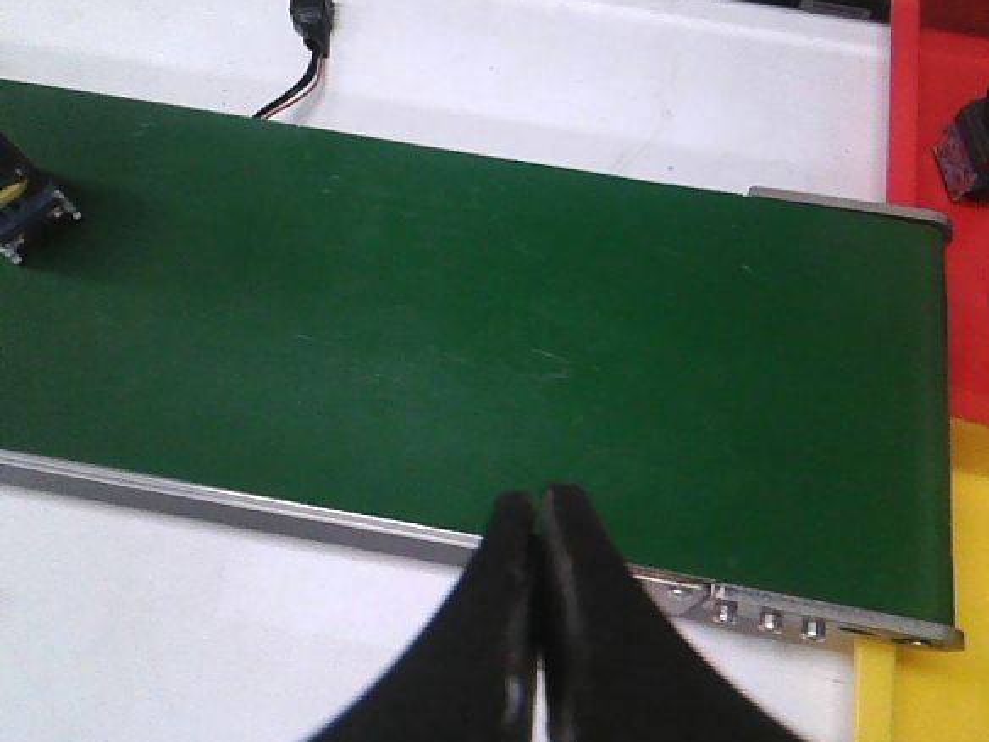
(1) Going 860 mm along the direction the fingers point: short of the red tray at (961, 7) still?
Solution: No
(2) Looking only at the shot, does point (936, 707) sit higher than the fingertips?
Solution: No
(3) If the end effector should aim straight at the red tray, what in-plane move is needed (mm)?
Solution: Right 213 mm / up 74 mm
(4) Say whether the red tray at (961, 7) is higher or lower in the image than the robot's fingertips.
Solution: Higher
